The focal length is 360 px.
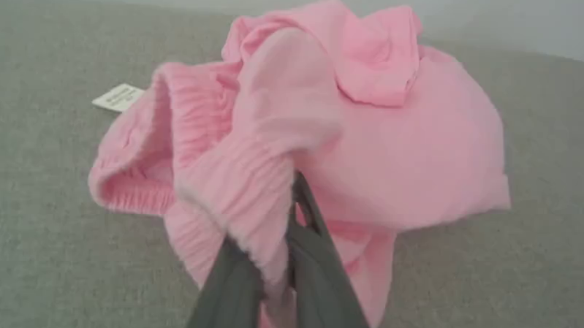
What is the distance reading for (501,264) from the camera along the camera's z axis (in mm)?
210

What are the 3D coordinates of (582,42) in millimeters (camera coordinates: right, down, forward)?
(567, -236, 676)

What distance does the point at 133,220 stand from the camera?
0.549ft

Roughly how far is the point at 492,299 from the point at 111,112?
23.0cm

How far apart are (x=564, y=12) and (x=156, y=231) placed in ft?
2.460

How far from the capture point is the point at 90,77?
0.711 feet

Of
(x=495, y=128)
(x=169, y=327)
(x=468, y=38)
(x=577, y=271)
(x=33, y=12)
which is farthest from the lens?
(x=468, y=38)

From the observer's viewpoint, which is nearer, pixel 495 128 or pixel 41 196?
pixel 41 196

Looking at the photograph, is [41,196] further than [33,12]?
No

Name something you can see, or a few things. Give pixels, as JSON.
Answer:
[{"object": "crinkly waistband", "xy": [234, 182]}]

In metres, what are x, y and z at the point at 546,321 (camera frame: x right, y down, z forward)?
(0.135, 0.083, 0.197)

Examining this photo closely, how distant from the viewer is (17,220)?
0.505 feet

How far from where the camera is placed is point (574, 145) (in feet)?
1.059

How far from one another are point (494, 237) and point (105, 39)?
0.937ft

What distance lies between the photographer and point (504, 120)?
0.313m

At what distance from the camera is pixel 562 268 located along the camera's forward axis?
222mm

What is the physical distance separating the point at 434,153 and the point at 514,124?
18.1cm

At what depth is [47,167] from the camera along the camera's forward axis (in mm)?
172
